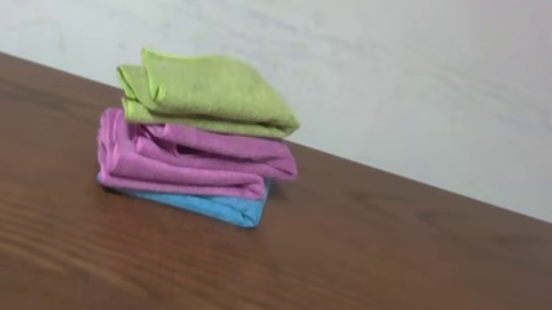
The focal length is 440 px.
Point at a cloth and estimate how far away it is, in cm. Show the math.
Pixel: (204, 91)
Endpoints: (120, 82), (284, 101)
Size in the image = √((284 − 120)² + (101 − 82)²) = 165 px
Actual size ≈ 15.3 cm
Distance from the camera = focal length × actual size / size in the image = 440 × 15.3 / 165 = 40.8 cm
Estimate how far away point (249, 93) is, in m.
0.415
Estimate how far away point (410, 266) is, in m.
0.445
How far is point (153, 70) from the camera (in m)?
0.392
